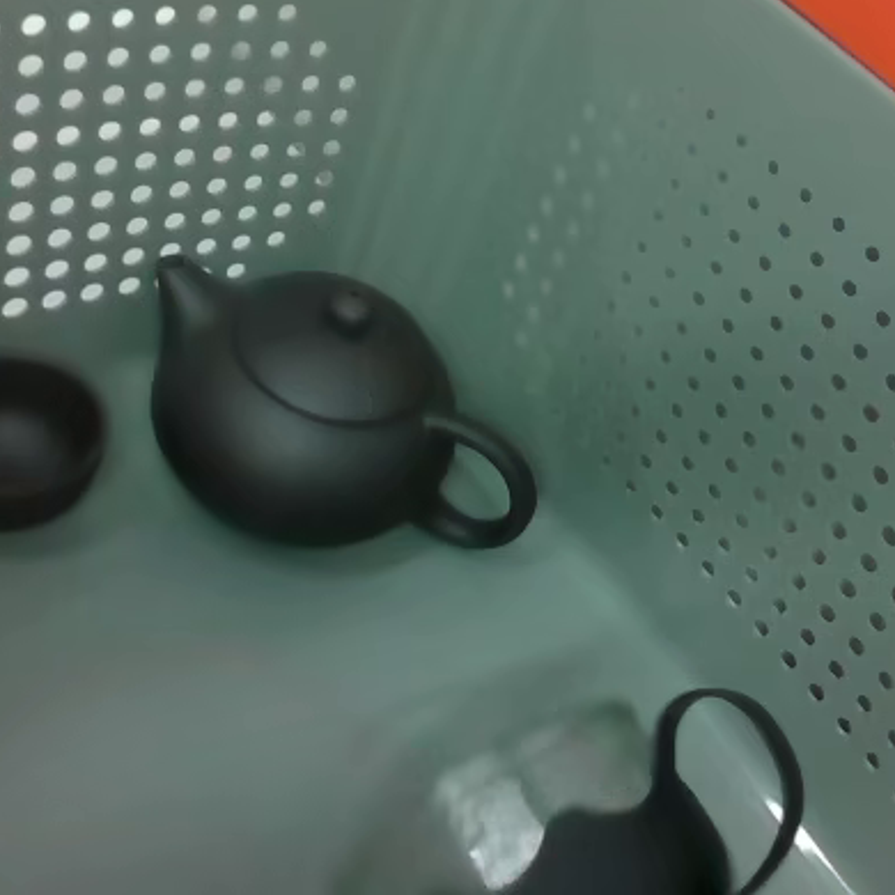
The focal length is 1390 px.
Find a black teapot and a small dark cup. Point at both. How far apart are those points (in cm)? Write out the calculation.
Black teapot: at (313, 400), depth ≈ 35.2 cm
Small dark cup: at (5, 444), depth ≈ 34.2 cm
Offset in the image plane ≈ 7.4 cm
Depth offset = 35.2 − 34.2 = 1.0 cm
Total distance = √(offset in the image plane² + depth offset²) = √(7.4² + 1.0²) = 7.5 cm
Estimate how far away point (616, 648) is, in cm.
38.6
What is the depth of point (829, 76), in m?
0.299
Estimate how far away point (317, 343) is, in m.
0.359
